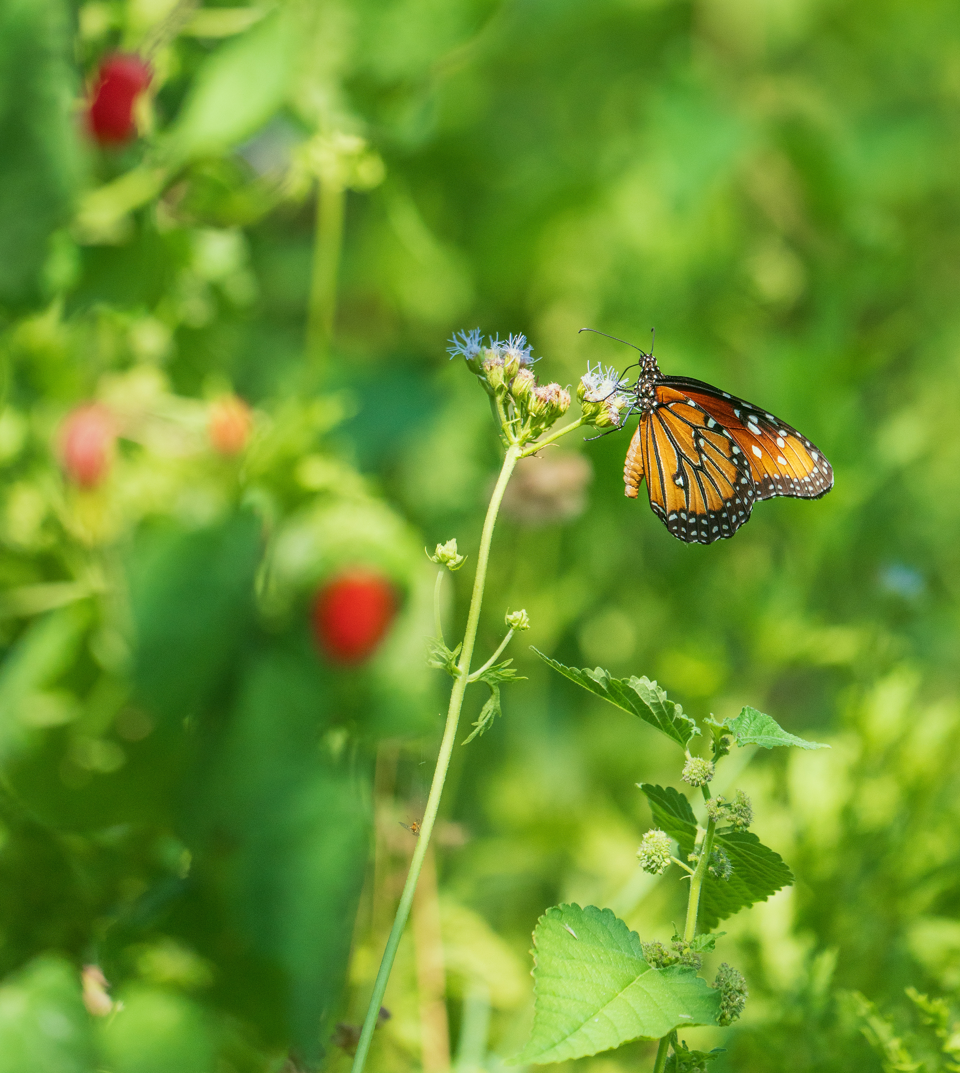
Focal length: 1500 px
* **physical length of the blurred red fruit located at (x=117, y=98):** 2 cm
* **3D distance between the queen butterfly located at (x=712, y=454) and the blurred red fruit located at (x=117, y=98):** 15 cm
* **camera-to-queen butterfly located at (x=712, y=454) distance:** 33 cm
